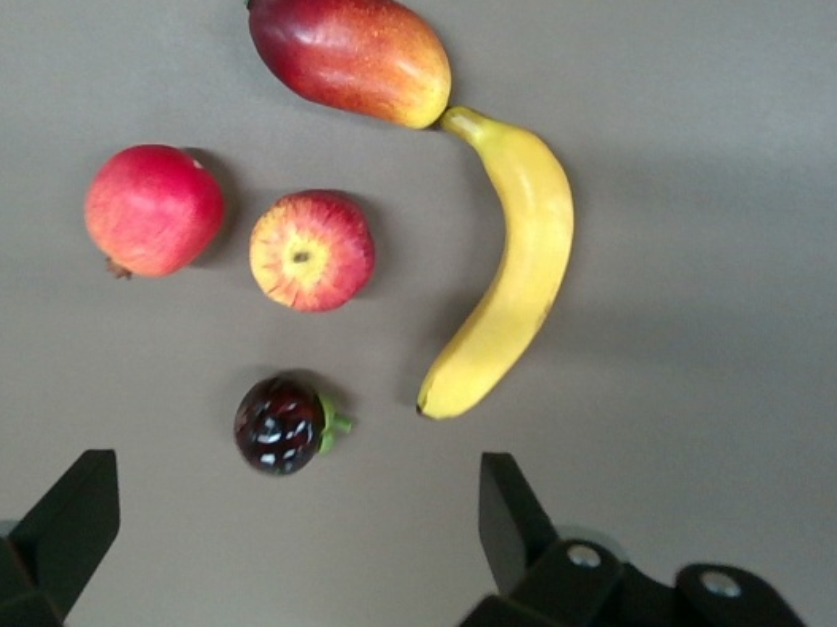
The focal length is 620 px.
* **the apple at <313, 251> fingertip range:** 0.185 meters
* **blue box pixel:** Not in the image
